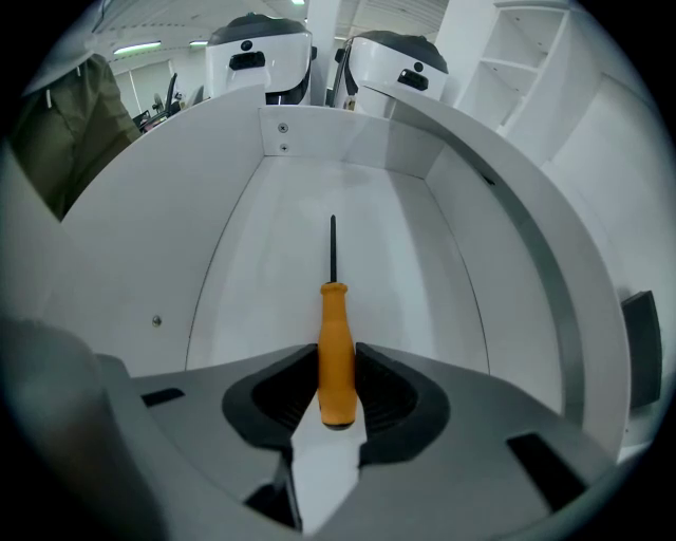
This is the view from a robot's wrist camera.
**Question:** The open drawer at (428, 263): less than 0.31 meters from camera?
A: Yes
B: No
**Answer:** A: Yes

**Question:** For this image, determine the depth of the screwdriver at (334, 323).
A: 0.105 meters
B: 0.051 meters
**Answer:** A: 0.105 meters

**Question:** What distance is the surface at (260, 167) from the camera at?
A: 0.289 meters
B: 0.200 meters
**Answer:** B: 0.200 meters

